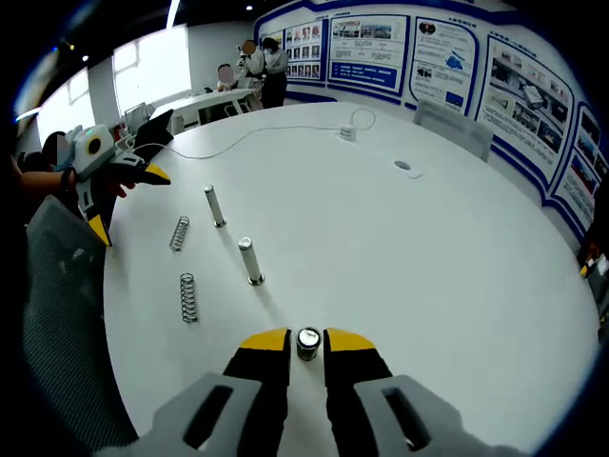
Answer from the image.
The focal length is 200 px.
Check whether the distance from the camera to the spot at x=397, y=109 exceeds 100 centimetres. -> Yes.
Seen from the camera, which is farther off, the spot at x=305, y=86 or the spot at x=306, y=285? Tell me briefly. -> The spot at x=305, y=86 is the farther one.
which of the spot at x=238, y=344 and the spot at x=363, y=242 does the camera see from farther away
Tell me briefly. -> That would be the spot at x=363, y=242.
camera distance: the spot at x=317, y=121 less than the spot at x=397, y=87? -> Yes.
Next, the distance between the spot at x=397, y=109 and the spot at x=397, y=87. Tell me briefly. -> It comes to 27.4 centimetres.
